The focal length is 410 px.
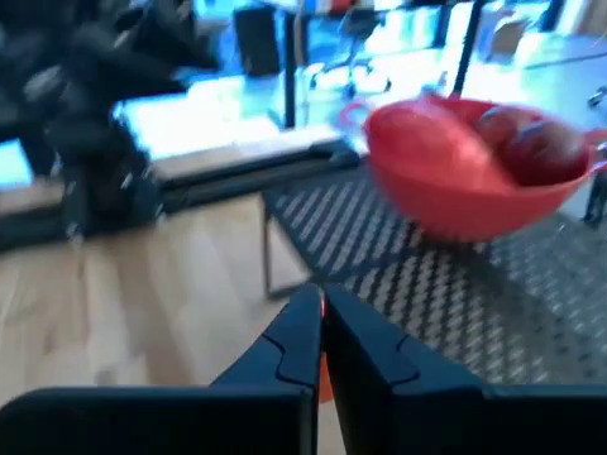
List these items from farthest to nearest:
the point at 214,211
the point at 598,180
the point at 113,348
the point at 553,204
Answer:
the point at 598,180 > the point at 214,211 > the point at 113,348 > the point at 553,204

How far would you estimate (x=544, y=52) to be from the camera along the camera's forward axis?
4035mm

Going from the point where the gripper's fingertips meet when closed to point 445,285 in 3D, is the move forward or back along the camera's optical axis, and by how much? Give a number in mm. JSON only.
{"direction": "forward", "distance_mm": 156}

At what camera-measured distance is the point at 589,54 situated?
4003 millimetres

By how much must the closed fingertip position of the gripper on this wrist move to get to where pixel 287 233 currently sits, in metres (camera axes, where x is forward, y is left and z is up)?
(0.201, 0.018, 0.014)

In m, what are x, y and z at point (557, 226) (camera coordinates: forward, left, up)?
(0.320, -0.194, 0.000)

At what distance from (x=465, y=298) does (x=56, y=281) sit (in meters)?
0.436

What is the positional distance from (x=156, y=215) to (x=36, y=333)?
0.198 meters

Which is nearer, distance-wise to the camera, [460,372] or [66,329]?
[460,372]

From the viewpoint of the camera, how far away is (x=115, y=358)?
0.379 m

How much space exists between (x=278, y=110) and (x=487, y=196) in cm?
288.2

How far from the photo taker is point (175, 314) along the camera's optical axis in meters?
0.422

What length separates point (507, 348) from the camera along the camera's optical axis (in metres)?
0.225

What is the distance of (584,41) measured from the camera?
4379 millimetres

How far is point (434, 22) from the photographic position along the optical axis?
3805 millimetres

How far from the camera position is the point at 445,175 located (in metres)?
0.265

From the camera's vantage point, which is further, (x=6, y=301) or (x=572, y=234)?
(x=6, y=301)

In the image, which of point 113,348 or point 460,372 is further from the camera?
point 113,348

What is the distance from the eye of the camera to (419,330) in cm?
23.6

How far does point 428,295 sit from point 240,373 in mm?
216

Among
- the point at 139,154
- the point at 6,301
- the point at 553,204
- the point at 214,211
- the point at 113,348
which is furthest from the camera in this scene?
the point at 214,211

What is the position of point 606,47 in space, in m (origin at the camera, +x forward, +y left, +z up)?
(4.197, -3.031, 1.808)

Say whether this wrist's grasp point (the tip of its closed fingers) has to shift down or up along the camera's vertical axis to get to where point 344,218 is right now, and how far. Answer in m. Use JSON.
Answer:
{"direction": "up", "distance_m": 0.026}

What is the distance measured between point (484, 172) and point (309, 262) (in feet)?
0.419

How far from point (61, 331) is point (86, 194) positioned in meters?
0.186

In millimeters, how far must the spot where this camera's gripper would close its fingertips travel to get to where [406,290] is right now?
164

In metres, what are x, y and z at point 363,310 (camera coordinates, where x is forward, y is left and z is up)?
(0.087, -0.013, -0.018)
